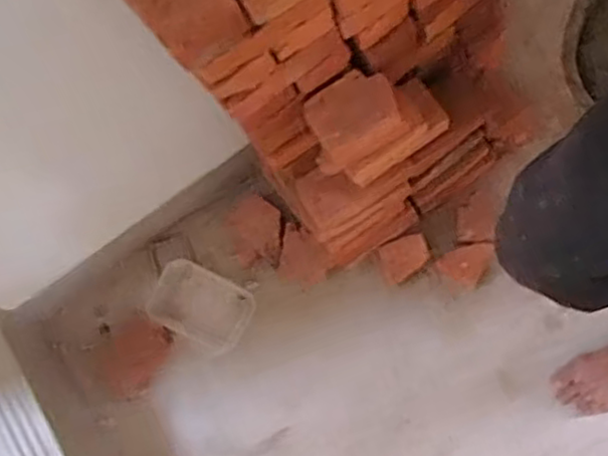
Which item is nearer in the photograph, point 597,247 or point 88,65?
point 597,247

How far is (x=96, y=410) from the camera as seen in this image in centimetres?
122.0

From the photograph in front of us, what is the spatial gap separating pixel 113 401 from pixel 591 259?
2.882 feet

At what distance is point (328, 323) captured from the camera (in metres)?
1.184

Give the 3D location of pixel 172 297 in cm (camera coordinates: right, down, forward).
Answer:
(-22.2, 11.7, 122.1)

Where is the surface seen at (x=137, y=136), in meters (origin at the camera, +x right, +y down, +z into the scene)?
(-0.254, -0.143, 1.085)

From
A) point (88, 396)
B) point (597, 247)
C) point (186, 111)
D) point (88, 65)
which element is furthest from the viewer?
point (88, 396)

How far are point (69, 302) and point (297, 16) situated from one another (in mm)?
775

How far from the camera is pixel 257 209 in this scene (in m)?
1.234

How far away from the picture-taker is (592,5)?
819 mm

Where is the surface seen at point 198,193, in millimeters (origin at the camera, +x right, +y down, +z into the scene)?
(-188, -65, 1276)

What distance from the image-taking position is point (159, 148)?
1132mm

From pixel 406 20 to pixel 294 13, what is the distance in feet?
0.630

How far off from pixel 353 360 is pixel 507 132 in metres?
0.453

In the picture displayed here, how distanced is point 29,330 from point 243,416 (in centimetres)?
39.7

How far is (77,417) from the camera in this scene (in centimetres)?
122.0

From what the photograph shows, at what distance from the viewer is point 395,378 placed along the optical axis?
1165 millimetres

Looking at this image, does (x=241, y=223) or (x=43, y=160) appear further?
(x=241, y=223)

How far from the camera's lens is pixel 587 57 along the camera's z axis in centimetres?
82.7

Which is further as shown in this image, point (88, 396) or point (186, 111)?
point (88, 396)

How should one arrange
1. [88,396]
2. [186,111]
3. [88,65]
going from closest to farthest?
1. [88,65]
2. [186,111]
3. [88,396]

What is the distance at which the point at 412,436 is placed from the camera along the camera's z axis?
1131 millimetres

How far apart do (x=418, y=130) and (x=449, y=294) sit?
34.6cm
